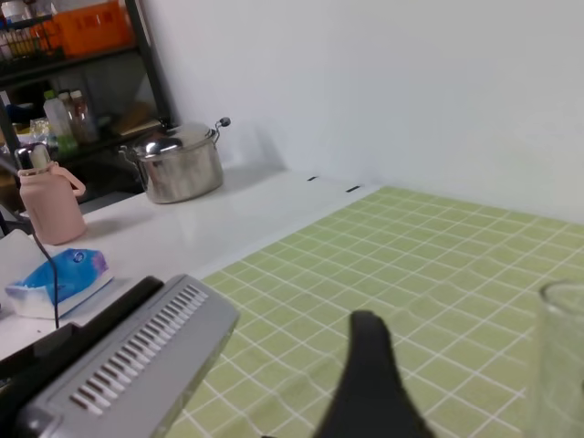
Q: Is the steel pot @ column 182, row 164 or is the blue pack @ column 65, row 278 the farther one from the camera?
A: I'd go with the steel pot.
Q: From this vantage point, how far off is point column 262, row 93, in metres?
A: 1.384 metres from the camera.
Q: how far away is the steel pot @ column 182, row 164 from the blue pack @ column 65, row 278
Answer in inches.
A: Looks like 19.2 inches.
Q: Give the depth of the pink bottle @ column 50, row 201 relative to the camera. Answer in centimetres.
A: About 120.1 centimetres.
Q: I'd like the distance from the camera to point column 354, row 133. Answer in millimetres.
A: Maybe 1141 millimetres.
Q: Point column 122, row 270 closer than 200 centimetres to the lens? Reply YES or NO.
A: YES.
